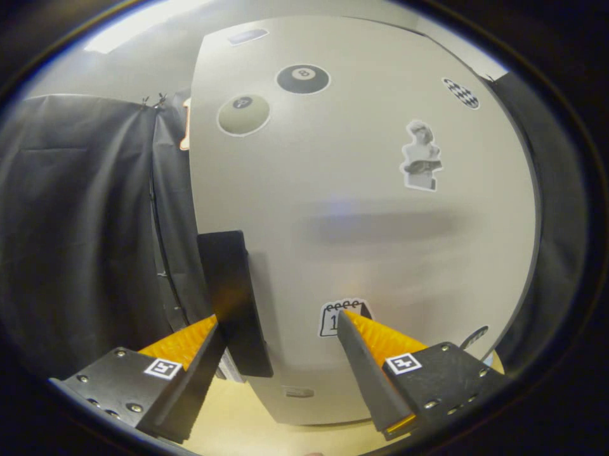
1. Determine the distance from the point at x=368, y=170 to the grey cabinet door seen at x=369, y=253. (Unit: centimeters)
about 6.8 centimeters
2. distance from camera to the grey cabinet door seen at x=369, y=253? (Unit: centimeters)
about 14.1 centimeters
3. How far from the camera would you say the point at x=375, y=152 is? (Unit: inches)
about 5.4 inches
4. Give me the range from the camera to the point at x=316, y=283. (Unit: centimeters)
about 14.5 centimeters
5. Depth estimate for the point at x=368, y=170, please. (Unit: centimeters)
about 13.8 centimeters
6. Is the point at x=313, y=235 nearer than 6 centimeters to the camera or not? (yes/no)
no
